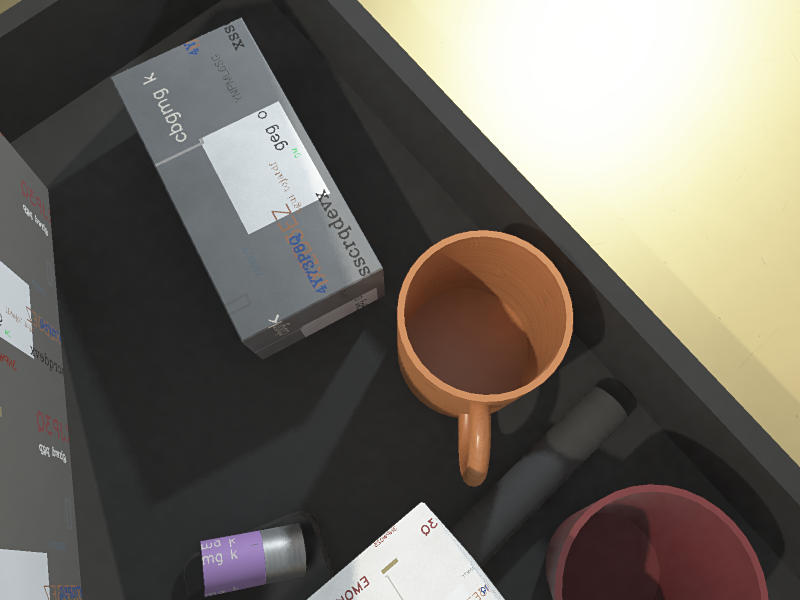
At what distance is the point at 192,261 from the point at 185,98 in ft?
0.31

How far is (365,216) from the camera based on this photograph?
0.42 meters

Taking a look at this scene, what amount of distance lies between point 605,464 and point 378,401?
5.26 inches

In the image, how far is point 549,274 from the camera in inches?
12.33

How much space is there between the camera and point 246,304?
1.136 feet

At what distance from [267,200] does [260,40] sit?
150 mm

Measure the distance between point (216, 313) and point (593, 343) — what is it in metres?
0.22

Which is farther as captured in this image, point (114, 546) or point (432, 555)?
point (114, 546)

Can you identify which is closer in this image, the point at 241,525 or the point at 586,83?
the point at 241,525

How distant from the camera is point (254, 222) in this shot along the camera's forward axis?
0.36m

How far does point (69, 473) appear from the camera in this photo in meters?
0.32

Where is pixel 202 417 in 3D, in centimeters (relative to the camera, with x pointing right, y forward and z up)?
(-11.3, 38.8, -6.8)

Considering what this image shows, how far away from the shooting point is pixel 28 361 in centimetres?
30.2

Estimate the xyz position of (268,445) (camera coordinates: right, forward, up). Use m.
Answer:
(-0.075, 0.384, -0.083)

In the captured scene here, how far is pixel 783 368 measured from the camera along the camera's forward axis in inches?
15.69

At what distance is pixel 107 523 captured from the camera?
373 millimetres

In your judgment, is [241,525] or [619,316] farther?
[241,525]
